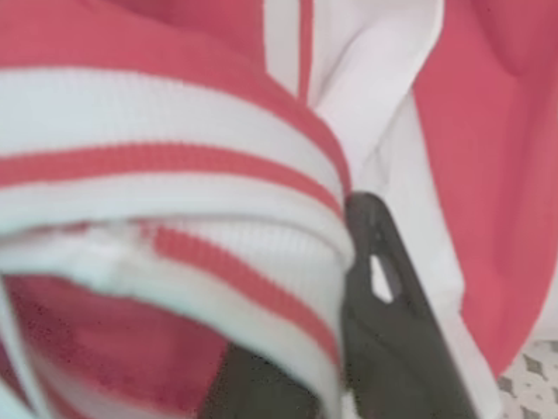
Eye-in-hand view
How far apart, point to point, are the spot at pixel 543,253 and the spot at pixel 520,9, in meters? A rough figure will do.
Around 0.07 meters.
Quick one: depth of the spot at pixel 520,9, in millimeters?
Around 161 millimeters.
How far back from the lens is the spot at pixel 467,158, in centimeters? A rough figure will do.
Around 18 centimeters.
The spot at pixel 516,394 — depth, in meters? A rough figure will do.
Around 0.22 meters.
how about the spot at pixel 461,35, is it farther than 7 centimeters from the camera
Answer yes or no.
Yes.
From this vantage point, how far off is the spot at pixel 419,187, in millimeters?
Around 178 millimeters.
